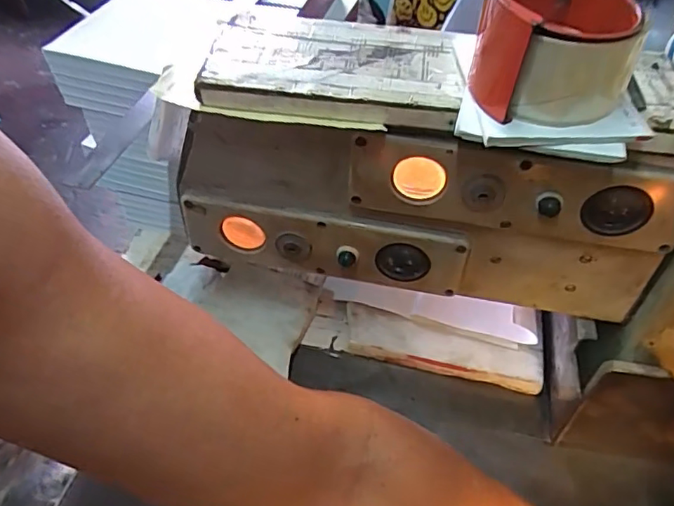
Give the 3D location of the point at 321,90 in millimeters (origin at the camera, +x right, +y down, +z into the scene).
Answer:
(-9, -102, 346)

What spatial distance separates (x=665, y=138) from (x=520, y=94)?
10.1 centimetres

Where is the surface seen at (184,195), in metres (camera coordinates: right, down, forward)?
(-0.123, -0.046, 0.444)

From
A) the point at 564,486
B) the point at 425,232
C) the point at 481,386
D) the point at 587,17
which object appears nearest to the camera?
the point at 587,17

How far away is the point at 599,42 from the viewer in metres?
0.281

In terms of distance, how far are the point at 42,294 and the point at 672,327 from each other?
1.400 feet

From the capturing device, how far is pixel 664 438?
18.11 inches

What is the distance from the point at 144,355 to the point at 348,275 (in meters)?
0.274

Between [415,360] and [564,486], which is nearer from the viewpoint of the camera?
[564,486]

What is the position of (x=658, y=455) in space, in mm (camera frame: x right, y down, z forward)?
(277, 174, 469)

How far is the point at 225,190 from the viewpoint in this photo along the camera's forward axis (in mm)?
443

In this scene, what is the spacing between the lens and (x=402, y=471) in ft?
0.920

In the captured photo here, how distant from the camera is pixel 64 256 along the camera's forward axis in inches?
7.58

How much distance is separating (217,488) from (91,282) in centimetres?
9.6

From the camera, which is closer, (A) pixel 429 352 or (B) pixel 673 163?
(B) pixel 673 163

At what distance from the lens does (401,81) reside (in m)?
0.354

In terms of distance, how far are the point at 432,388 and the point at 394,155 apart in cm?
25.5

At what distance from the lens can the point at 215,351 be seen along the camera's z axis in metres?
0.230

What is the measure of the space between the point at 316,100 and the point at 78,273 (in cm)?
19.8

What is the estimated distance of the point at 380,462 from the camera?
0.906 ft

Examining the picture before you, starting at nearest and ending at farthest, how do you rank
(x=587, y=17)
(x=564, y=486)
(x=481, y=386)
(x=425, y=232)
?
(x=587, y=17)
(x=425, y=232)
(x=564, y=486)
(x=481, y=386)

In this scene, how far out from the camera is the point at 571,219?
38.3 centimetres

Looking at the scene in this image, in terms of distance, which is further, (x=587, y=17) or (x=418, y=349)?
(x=418, y=349)
